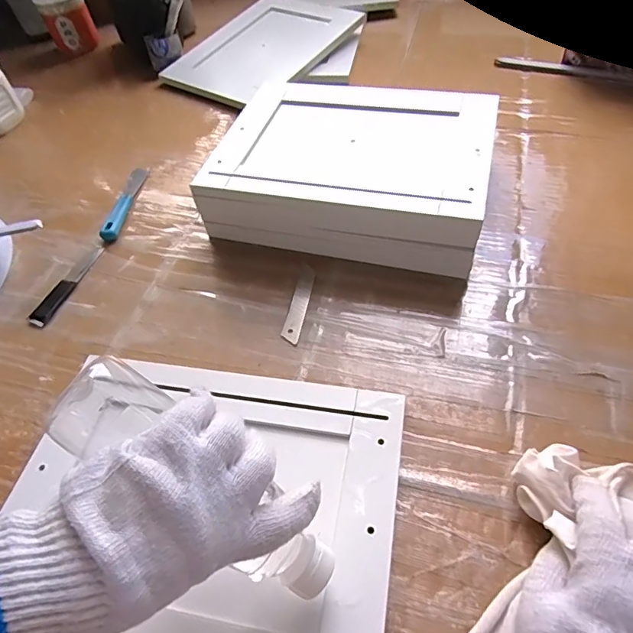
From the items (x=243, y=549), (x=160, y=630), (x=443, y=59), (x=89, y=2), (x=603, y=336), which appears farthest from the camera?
(x=89, y=2)

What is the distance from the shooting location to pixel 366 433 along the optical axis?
37.1cm

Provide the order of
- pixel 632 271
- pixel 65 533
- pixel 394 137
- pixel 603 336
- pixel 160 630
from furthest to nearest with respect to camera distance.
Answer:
pixel 394 137, pixel 632 271, pixel 603 336, pixel 160 630, pixel 65 533

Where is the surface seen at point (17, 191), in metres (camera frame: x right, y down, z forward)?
(-0.407, -0.170, 0.648)

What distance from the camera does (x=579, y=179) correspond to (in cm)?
56.8

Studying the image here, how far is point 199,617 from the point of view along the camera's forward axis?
0.988ft

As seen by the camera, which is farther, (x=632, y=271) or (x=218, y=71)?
(x=218, y=71)

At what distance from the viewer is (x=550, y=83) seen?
0.706 meters

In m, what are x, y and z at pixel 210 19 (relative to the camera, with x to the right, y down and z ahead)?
(-0.224, -0.629, 1.007)

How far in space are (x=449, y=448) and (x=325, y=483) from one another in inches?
4.01

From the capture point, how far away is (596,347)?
1.365 ft

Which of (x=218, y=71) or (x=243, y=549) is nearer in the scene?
(x=243, y=549)

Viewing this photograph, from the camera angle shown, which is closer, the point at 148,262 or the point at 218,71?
the point at 148,262

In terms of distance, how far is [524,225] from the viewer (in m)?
0.525

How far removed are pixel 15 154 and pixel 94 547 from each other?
721mm

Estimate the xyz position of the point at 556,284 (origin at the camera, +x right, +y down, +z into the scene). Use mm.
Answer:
(233, -32, 463)

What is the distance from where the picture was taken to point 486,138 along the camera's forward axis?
49.8cm

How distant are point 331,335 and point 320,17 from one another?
66.2 cm

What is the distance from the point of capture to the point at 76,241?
0.561 meters

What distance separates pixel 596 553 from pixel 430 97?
19.05 inches

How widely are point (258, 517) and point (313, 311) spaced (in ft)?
0.806

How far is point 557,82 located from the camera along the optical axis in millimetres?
706

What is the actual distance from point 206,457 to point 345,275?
11.57 inches
